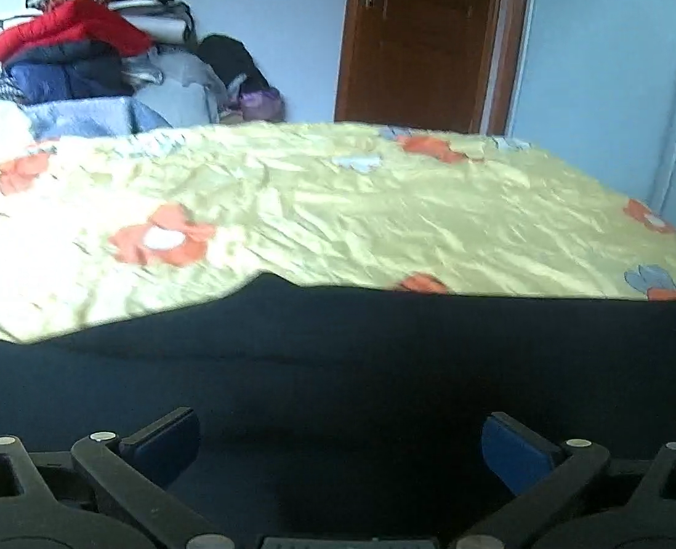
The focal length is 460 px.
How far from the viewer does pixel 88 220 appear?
0.366 metres

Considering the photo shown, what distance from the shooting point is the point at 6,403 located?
0.553 ft

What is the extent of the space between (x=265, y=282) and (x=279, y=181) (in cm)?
22.9

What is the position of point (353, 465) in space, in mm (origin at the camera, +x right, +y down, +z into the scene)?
(6, 74, 167)

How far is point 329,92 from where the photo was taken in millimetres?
2340

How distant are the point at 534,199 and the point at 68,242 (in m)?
0.478

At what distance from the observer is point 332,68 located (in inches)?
89.59

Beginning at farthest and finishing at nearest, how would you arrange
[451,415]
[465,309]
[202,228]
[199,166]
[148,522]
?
[199,166]
[202,228]
[465,309]
[451,415]
[148,522]

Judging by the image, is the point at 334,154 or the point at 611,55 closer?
the point at 334,154

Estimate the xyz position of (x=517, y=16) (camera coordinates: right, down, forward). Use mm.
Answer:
(585, -867, 1262)

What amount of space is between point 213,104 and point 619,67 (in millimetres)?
1540

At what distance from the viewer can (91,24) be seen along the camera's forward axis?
1336mm

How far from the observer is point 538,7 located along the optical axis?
1.186 m

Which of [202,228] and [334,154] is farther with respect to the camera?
[334,154]

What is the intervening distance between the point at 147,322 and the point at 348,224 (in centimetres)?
20.8

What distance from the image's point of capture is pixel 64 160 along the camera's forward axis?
0.512m

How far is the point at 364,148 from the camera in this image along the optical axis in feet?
1.937
